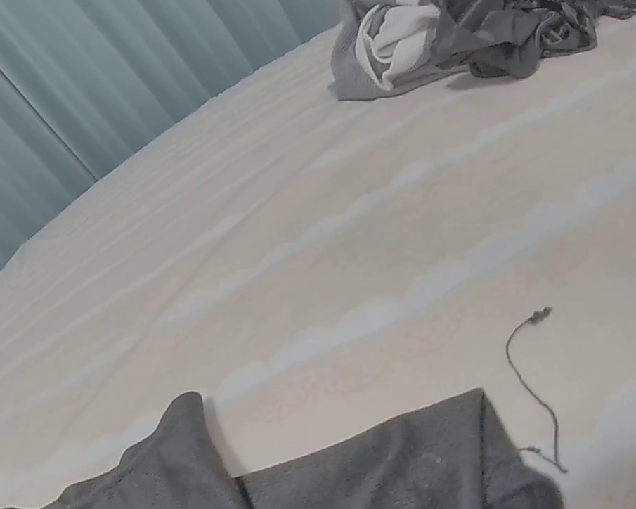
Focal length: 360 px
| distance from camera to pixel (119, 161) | 142.0 cm |
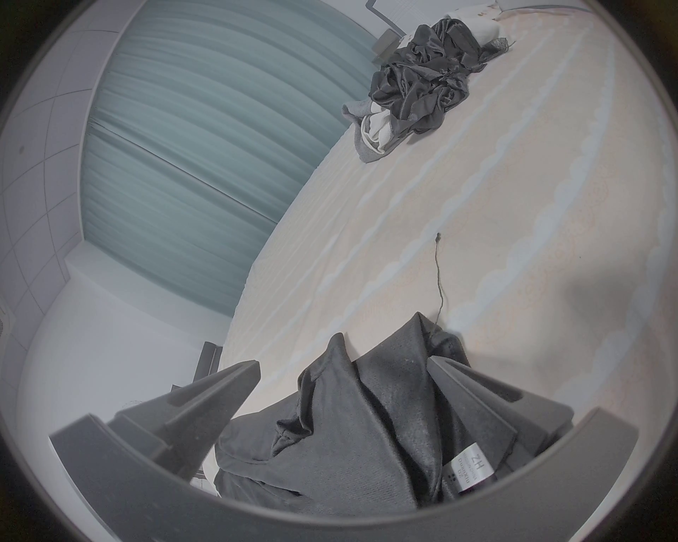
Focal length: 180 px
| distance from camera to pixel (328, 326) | 21.6 cm |
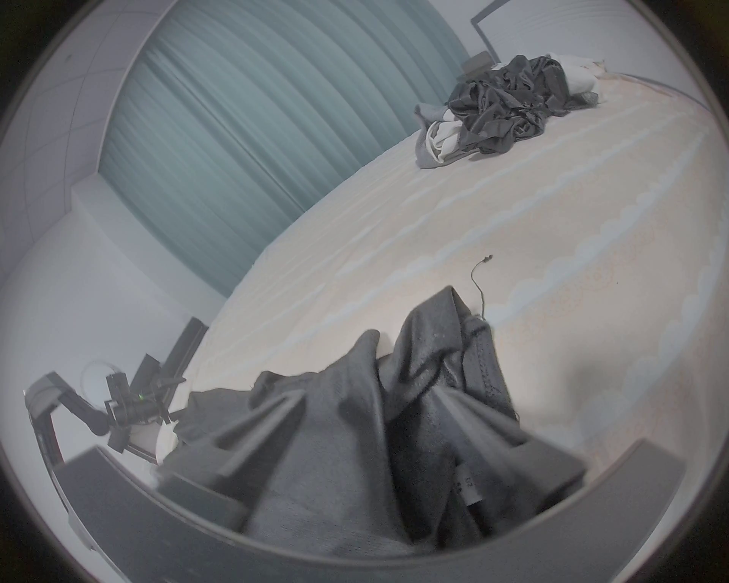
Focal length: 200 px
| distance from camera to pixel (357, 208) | 44.5 cm |
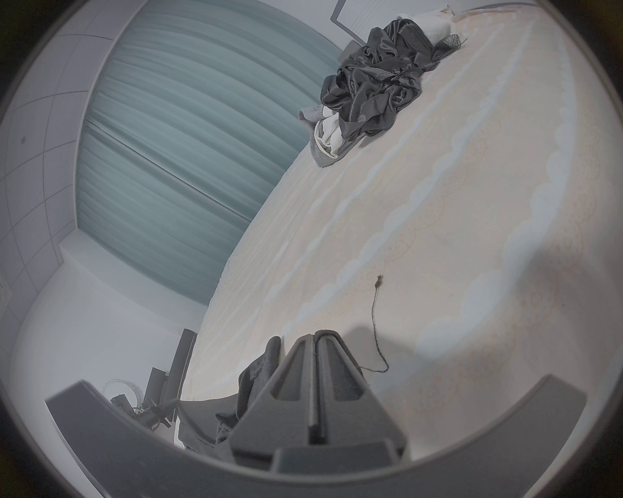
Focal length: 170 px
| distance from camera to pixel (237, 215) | 158.8 cm |
